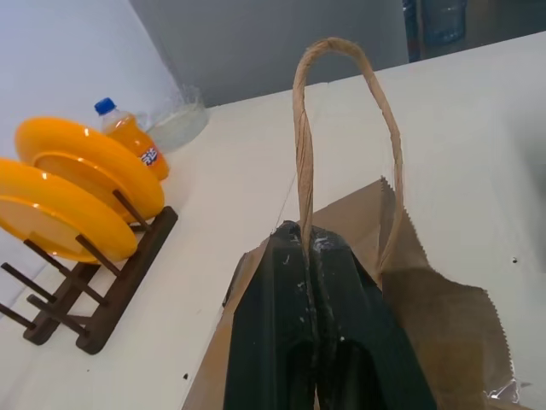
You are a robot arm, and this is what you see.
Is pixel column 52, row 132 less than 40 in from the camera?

yes

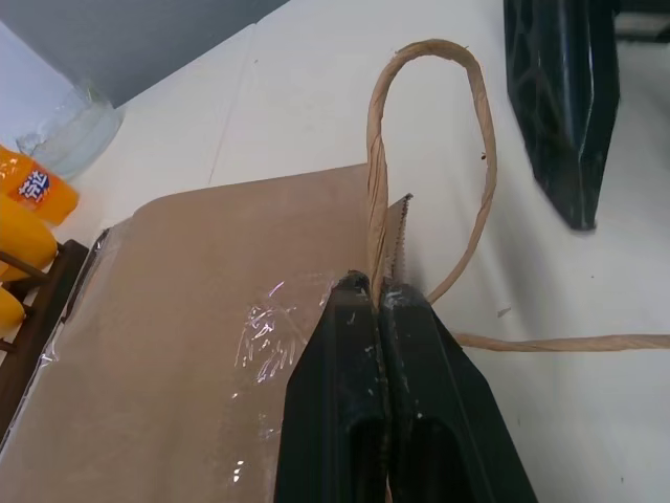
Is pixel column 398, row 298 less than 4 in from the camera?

yes

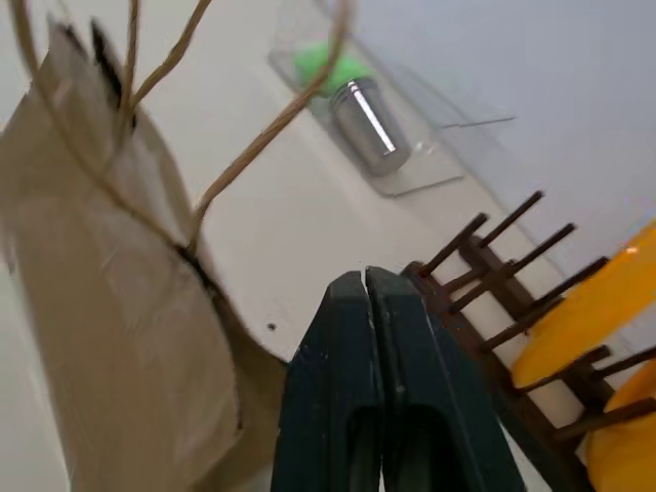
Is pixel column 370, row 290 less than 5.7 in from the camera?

yes

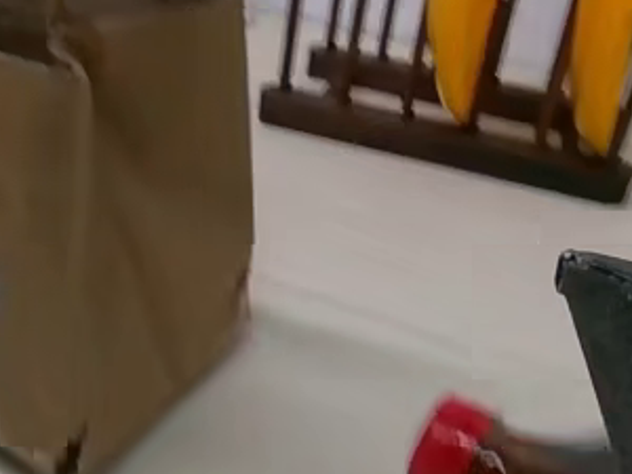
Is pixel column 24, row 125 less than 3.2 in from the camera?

no

